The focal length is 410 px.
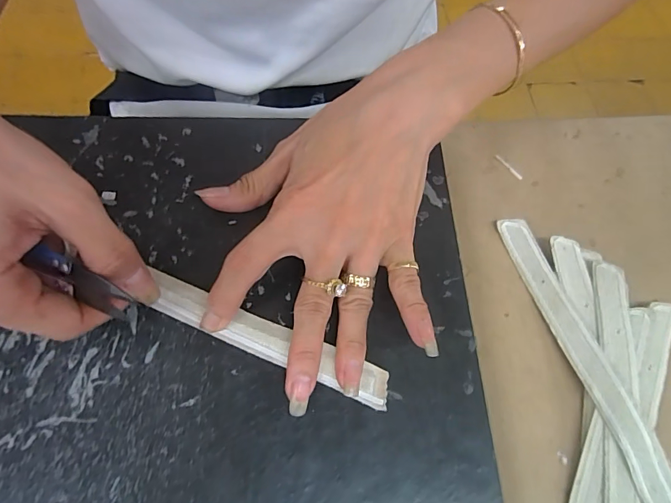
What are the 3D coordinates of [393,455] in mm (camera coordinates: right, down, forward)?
(27, 94, 190)

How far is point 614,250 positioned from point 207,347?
0.254 meters

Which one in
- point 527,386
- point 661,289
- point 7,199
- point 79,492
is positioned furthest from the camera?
point 661,289

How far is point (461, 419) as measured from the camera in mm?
197

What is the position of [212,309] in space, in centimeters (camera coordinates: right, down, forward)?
(-5.9, 2.8, 20.4)

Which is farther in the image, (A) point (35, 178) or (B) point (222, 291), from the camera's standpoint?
(B) point (222, 291)

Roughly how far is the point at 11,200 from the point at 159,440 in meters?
0.118

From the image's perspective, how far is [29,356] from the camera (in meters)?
0.208

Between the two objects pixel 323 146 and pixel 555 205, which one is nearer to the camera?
pixel 323 146

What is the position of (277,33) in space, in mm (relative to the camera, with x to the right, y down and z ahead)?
(-33, -126, 241)

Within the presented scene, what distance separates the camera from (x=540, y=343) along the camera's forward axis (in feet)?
0.772

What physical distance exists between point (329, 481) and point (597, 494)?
13.2cm

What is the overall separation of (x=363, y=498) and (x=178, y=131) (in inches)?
9.06

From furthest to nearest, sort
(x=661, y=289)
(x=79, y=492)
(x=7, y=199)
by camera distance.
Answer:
(x=661, y=289) → (x=79, y=492) → (x=7, y=199)

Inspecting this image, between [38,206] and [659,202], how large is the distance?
1.179ft

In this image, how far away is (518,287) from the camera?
24.7 cm

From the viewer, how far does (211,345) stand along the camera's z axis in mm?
211

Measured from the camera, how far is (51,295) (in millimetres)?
184

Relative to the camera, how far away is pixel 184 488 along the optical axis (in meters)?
0.185

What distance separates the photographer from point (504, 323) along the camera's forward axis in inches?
9.32

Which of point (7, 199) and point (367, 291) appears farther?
point (367, 291)

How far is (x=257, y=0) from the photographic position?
21.7cm

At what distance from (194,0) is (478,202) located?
0.203m
